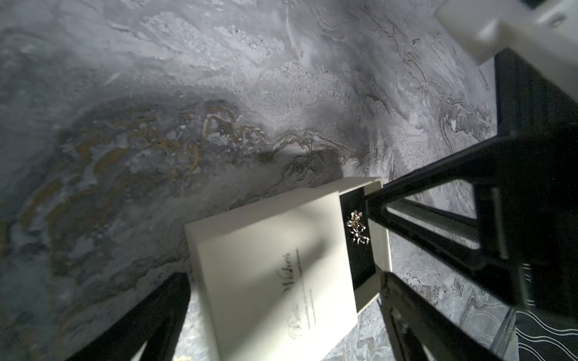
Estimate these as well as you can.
Determine the lateral and vertical displacement of the end effector required to align it with the cream drawer-style jewelry box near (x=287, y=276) in the gripper's frame.
Answer:
Right 0.1 centimeters, then up 0.4 centimeters
Tell me how far into the scene the cream drawer-style jewelry box sits, measured from the camera.
A: 9.5 centimeters
B: 16.1 centimeters
Answer:
A: 9.5 centimeters
